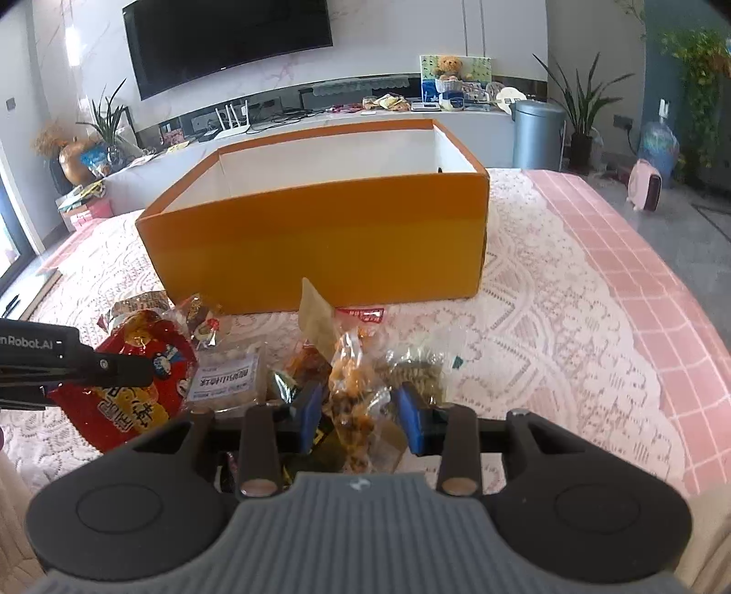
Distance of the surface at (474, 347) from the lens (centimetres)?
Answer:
25.6 centimetres
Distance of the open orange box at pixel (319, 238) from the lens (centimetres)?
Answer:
25.6 centimetres
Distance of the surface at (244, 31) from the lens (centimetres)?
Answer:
126.6 centimetres
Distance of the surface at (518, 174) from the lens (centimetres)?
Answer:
51.1 centimetres
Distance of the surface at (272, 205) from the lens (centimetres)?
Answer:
23.7 centimetres
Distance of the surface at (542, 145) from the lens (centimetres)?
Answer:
127.0 centimetres
